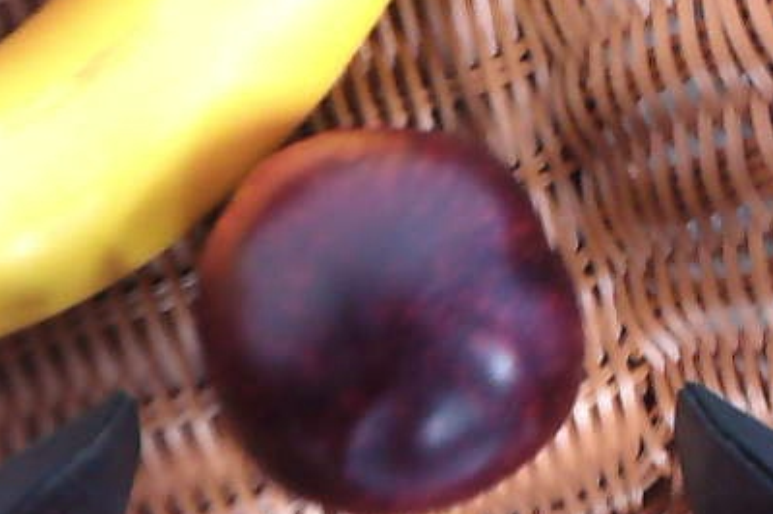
**If the plum drifted to the left in the image and the yellow banana didn't move, would the two get closer horizontally?**
yes

**If the image were wrongly displayed as its mirror image, which way would one look from the plum to find the yellow banana, right or left?**
right

